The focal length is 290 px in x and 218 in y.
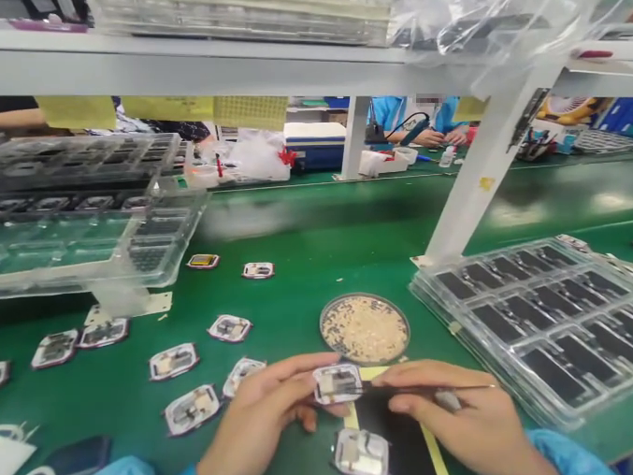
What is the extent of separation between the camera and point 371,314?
434 mm

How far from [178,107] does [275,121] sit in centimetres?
20.6

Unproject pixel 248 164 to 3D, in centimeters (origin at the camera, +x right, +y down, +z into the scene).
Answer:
(-19.2, -27.4, 78.8)

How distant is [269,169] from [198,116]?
26.0 centimetres

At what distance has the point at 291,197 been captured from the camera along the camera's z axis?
2.655 feet

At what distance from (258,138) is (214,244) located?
1.430 feet

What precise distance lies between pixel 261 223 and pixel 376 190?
374mm

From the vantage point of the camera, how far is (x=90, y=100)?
0.523 meters

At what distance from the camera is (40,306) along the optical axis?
420mm

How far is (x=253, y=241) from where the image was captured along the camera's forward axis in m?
0.610

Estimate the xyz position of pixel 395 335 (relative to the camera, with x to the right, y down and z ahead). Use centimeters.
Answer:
(10.1, 16.3, 40.9)

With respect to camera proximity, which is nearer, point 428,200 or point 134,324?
point 134,324

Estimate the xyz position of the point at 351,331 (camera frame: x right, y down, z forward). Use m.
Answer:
(0.046, 0.157, 0.412)

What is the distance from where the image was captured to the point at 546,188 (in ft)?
4.409

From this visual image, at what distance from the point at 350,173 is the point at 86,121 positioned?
64.1 cm

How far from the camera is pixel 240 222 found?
68.2 cm

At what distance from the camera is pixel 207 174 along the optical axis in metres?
0.754

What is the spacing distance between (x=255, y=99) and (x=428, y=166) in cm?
64.6

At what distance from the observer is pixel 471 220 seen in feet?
1.415
